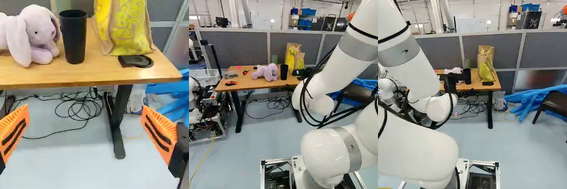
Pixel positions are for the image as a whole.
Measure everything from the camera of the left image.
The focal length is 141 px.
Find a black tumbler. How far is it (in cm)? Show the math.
Location: (72, 38)
Endpoints: (73, 9), (73, 64)
Apparent span = 64 − 9 = 55 px
Physical span ≈ 18.1 cm
Depth = focal length × physical span ÷ apparent span = 141 × 18.1 ÷ 55 = 46.4 cm
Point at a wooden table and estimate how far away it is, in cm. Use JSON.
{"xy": [86, 74], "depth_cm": 46.9}
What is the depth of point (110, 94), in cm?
129.1
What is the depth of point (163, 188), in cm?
79.1
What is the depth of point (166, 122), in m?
0.143
